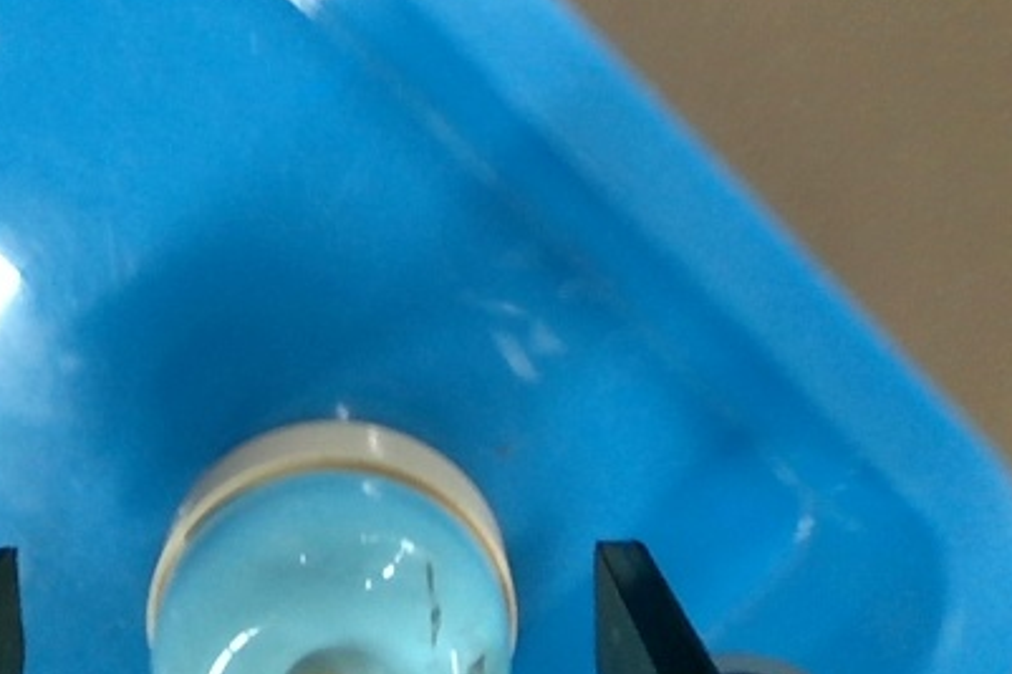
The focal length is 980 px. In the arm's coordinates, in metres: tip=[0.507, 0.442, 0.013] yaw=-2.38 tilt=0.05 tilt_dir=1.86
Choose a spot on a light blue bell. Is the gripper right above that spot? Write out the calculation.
Light blue bell: pixel (334, 607)
Going straight down, the gripper lands at: (306, 564)
Offset right in the image ≈ 0.006 m
Offset up in the image ≈ 0.002 m
Image right, in the arm's axes = (cos(yaw), sin(yaw)) = (cos(-2.38), sin(-2.38)) = (-0.724, -0.690)
Image up, in the arm's axes = (-sin(yaw), cos(yaw)) = (0.690, -0.724)
Move = offset right × image right + offset up × image up = 0.006 × (-0.724, -0.690) + 0.002 × (0.690, -0.724) = (-0.003, -0.006) m
Goal = tip + move = (0.507, 0.442) + (-0.003, -0.006) = (0.504, 0.436) m
Length of the move = √((-0.003)² + (-0.006)²) = 0.007 m
Lined up (within 0.02 m)? 0.007 < 0.02, so yes
